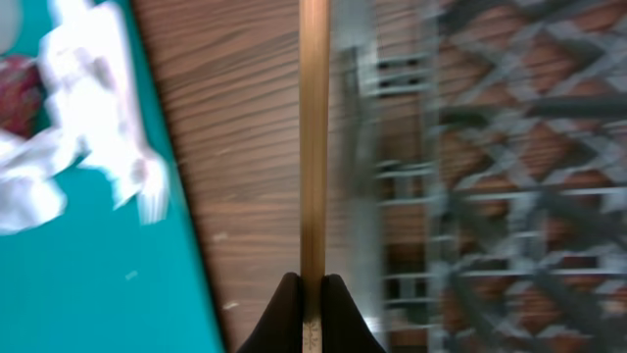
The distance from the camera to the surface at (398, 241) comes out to 22.7 centimetres.
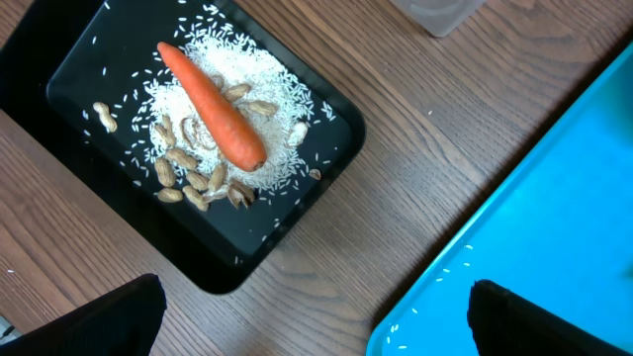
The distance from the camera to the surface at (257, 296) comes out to 29.1 centimetres.
